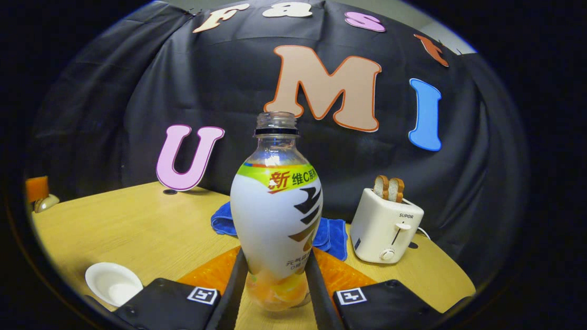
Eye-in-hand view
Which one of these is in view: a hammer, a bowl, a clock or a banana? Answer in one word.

Bowl

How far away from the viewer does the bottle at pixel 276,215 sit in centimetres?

7.9cm

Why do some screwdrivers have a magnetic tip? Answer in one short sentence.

The magnet holds steel screws on the tip so they don't fall off.

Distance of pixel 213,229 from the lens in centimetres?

35.8cm

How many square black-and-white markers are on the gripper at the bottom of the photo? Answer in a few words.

Two markers

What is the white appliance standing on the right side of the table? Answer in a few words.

A white toaster

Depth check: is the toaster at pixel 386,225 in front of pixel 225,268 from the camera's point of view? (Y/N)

N

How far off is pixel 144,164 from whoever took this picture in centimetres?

54.1cm

